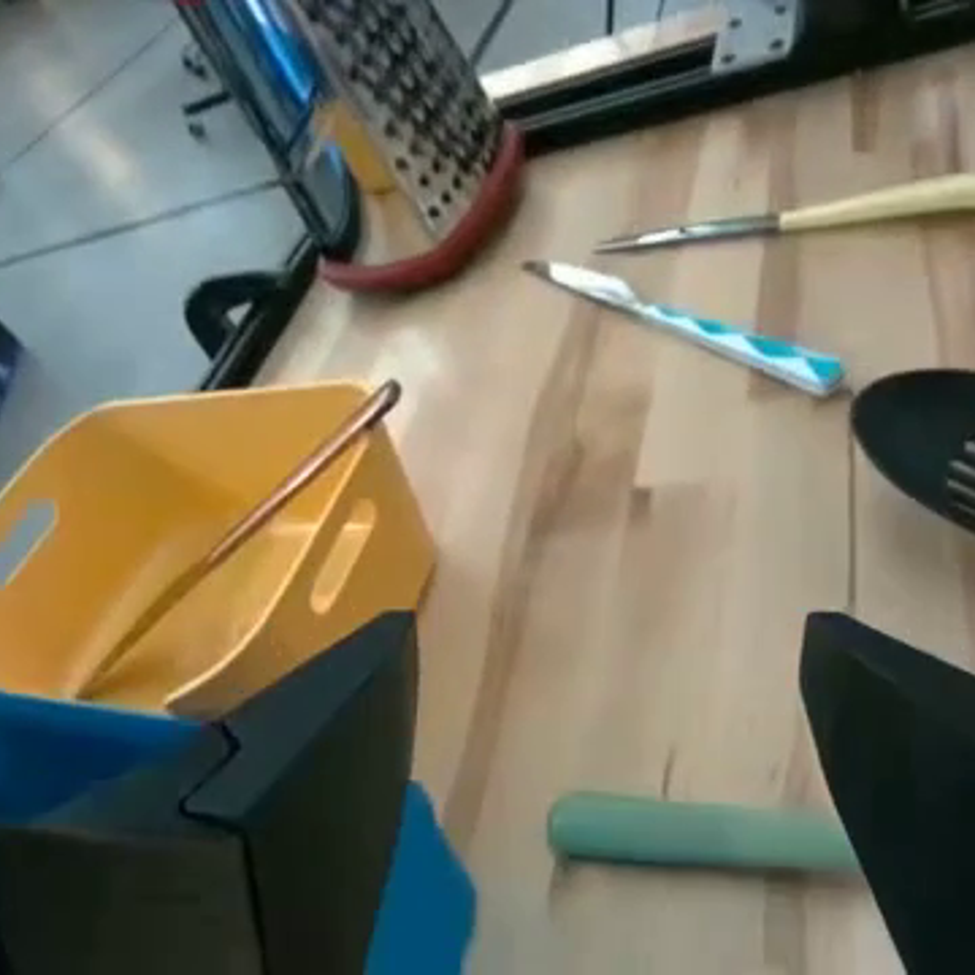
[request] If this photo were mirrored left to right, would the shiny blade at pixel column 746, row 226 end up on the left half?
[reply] yes
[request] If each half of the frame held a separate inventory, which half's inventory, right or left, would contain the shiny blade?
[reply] right
